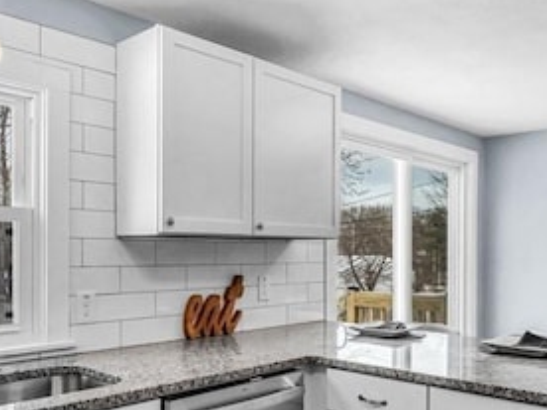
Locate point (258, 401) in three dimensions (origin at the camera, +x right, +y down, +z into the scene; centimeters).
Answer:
(-5, 65, 197)

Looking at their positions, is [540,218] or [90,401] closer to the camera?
[90,401]

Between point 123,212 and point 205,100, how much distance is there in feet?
1.82

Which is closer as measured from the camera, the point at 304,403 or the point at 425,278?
the point at 304,403

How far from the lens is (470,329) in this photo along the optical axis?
188 inches

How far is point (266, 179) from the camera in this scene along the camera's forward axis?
2.70m

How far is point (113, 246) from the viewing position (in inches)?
97.6

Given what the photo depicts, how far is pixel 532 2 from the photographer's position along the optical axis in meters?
2.46

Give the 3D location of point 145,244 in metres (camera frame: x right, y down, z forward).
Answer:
(-0.54, 0.17, 2.59)

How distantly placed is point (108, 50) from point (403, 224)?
8.22ft

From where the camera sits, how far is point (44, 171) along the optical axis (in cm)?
228

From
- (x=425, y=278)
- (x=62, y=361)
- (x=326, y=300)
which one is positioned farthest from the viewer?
(x=425, y=278)

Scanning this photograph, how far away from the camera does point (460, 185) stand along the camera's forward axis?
16.0ft

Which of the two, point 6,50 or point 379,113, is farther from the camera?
point 379,113

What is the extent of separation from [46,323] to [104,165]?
657 mm

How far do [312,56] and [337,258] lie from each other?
1220mm

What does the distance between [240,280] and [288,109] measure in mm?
832

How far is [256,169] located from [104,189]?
64cm

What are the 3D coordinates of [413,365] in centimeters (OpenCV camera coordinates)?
(47, 54, 200)

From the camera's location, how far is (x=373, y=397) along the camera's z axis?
6.65ft

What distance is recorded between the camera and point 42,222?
226 cm

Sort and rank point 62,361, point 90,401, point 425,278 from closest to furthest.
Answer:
point 90,401 < point 62,361 < point 425,278

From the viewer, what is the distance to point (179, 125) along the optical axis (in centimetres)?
237
